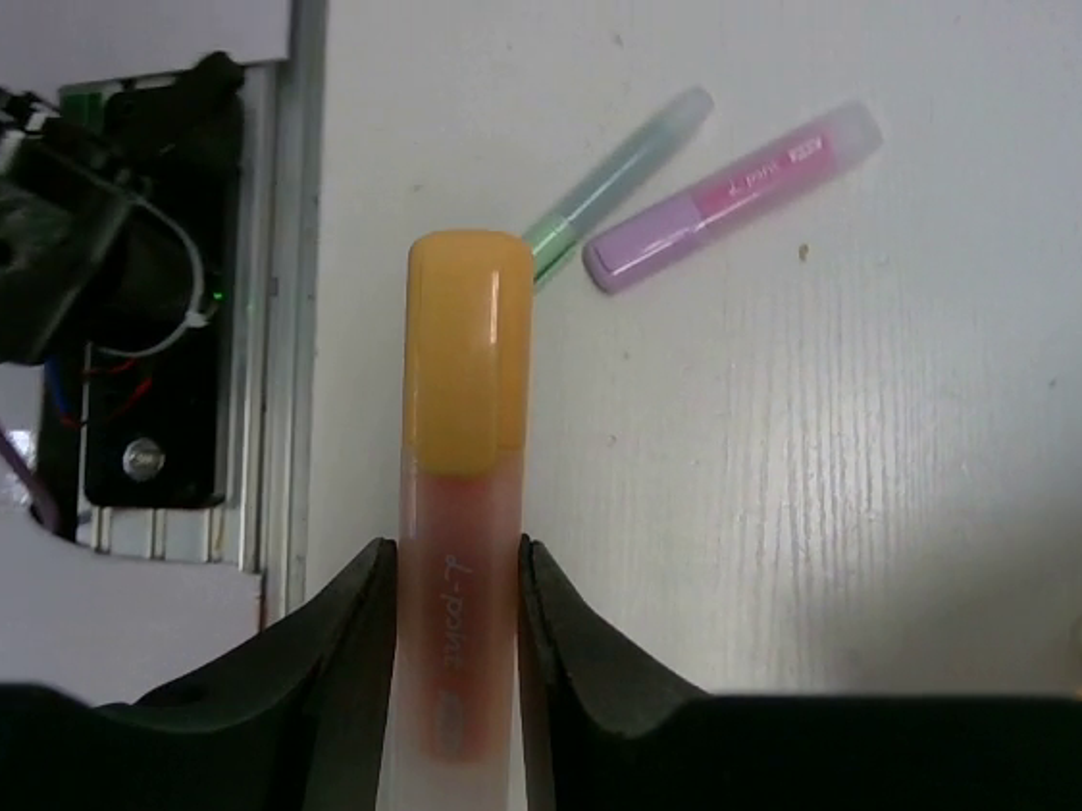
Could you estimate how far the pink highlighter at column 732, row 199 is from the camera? Looks like 29.1 centimeters.
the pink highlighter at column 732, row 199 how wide I'd say 2.2 centimeters.
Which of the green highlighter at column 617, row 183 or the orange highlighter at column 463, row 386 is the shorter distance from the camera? The orange highlighter is closer to the camera.
